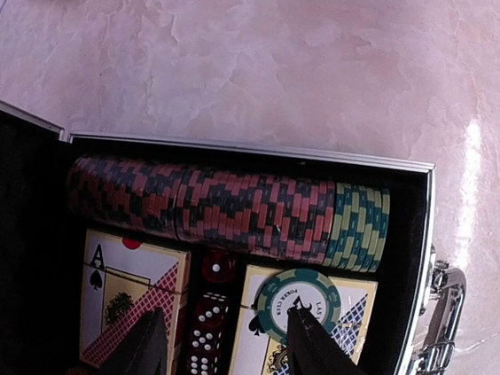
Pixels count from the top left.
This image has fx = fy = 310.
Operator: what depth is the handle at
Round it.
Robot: 12 centimeters
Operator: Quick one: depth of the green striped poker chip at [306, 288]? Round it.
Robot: 14 centimeters
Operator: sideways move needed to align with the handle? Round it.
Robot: right by 11 centimeters
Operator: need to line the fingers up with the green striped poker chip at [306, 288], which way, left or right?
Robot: right
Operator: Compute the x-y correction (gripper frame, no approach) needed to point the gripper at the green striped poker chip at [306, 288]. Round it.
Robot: right by 4 centimeters; down by 2 centimeters
